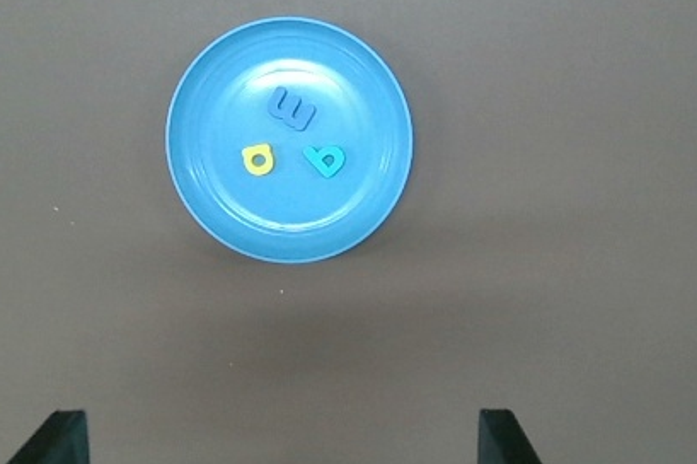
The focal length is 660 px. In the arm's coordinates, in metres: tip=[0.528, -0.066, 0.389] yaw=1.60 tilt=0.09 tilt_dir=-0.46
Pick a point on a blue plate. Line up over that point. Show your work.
Blue plate: pixel (290, 128)
Spot straight below the gripper: (333, 173)
Error right in the picture ~ -0.035 m
Error up in the picture ~ 0.037 m
Picture right, in the arm's axes = (cos(yaw), sin(yaw)) = (cos(1.60), sin(1.60)) = (-0.029, 1.000)
Picture up, in the arm's axes = (-sin(yaw), cos(yaw)) = (-1.000, -0.029)
Move = error right * picture right + error up * picture up = -0.035 * (-0.029, 1.000) + 0.037 * (-1.000, -0.029) = (-0.036, -0.036) m
Target = tip + move = (0.528, -0.066) + (-0.036, -0.036) = (0.492, -0.102) m
Distance to move = sqrt((-0.036)**2 + (-0.036)**2) = 0.051 m
Already lined up (within 0.02 m)? 0.051 >= 0.02, so no
